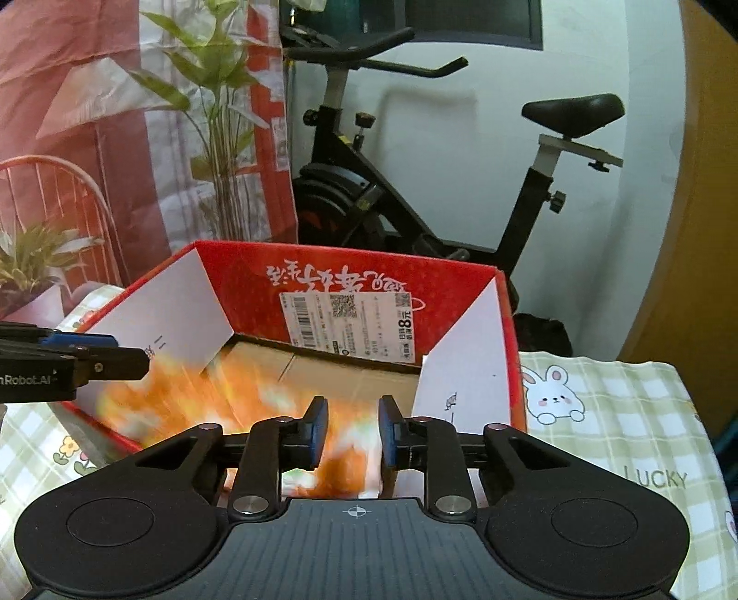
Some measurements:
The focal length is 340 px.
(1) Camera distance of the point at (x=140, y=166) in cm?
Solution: 53
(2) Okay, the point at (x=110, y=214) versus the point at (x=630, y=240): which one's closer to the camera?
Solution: point at (x=110, y=214)
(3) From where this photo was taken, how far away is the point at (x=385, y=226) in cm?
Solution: 97
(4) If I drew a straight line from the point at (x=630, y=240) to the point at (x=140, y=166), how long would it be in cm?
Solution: 110
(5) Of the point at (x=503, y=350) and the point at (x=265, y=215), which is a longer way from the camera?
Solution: point at (x=265, y=215)
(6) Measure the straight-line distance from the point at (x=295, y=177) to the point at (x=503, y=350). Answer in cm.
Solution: 101
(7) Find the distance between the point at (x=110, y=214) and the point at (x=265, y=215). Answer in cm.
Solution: 42
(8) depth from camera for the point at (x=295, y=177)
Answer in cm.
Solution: 103
